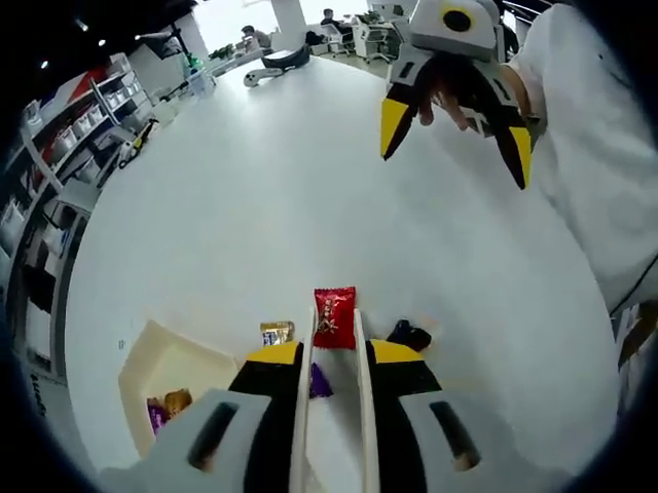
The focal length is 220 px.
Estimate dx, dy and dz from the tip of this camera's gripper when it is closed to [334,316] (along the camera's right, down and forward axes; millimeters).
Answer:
(3, 2, 30)

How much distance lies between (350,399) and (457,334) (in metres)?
0.090

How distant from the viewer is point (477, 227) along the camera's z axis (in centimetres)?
17.0

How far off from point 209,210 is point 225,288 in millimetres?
120

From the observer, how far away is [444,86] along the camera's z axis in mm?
157

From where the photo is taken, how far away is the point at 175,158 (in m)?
0.370

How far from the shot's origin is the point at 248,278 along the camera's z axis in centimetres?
18.5

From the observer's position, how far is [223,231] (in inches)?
8.62

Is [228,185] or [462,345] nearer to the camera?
[462,345]

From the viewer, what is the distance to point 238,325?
164 millimetres

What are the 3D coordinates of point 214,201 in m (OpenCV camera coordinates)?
(-0.156, -0.057, 0.249)

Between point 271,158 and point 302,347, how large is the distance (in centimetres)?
24.9

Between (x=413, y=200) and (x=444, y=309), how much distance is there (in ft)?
0.347

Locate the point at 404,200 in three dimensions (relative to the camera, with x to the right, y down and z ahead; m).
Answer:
(0.068, -0.043, 0.198)

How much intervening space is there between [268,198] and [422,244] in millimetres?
166

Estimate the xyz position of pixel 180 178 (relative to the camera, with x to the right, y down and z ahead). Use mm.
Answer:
(-281, -124, 311)

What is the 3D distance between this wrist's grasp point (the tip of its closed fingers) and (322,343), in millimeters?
31

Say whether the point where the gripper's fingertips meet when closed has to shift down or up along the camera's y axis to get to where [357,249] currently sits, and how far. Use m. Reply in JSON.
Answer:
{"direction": "up", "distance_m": 0.048}

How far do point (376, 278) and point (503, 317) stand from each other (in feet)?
0.376

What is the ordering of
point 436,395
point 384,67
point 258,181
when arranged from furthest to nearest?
1. point 384,67
2. point 258,181
3. point 436,395

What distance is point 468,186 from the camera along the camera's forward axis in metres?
0.195

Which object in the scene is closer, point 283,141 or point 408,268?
point 408,268

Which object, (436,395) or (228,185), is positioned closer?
(436,395)

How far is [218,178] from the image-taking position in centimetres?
27.5

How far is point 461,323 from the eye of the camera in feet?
0.445

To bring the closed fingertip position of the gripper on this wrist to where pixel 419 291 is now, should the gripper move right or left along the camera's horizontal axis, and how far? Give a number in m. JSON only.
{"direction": "right", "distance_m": 0.069}

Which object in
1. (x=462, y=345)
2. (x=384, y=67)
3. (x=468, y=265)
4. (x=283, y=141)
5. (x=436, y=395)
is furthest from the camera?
(x=384, y=67)
